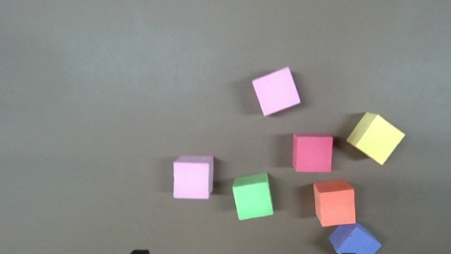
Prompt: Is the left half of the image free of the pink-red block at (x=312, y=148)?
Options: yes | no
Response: yes

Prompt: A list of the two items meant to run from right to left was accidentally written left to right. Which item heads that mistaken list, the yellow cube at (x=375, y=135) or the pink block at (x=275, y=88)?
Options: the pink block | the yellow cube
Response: the pink block

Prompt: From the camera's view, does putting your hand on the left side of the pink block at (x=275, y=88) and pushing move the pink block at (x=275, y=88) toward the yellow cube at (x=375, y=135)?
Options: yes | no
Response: yes

